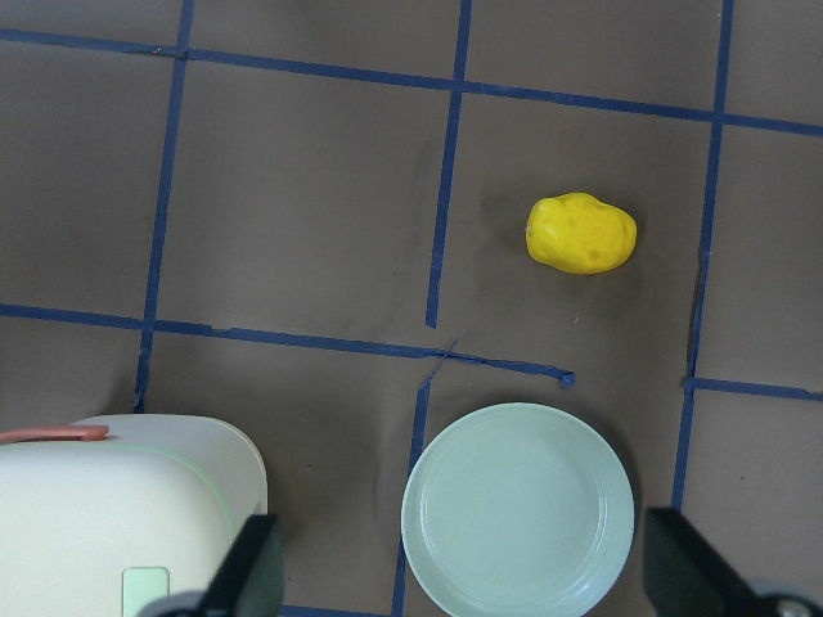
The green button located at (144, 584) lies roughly 26 centimetres from the fingertips.
